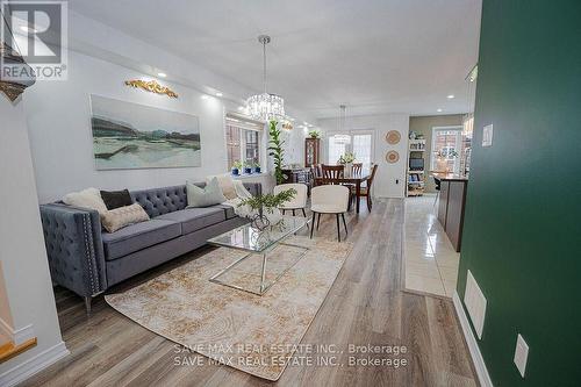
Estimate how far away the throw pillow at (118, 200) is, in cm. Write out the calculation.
Edge pixels: (102, 199), (132, 199)
Physical size ≈ 33.4 cm
Size in the image = 132 - 102 = 30 px
Focal length ≈ 240 px
Distance = focal length · physical size / size in the image = 240 · 33.4 / 30 = 267.2 cm
